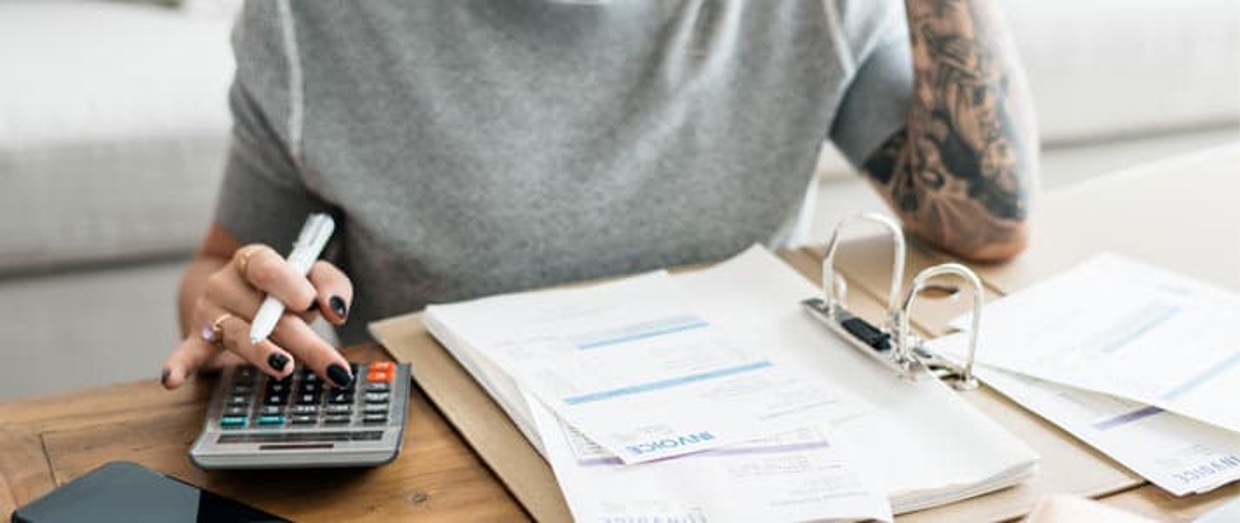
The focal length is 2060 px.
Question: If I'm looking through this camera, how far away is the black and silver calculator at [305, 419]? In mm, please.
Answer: 1048 mm

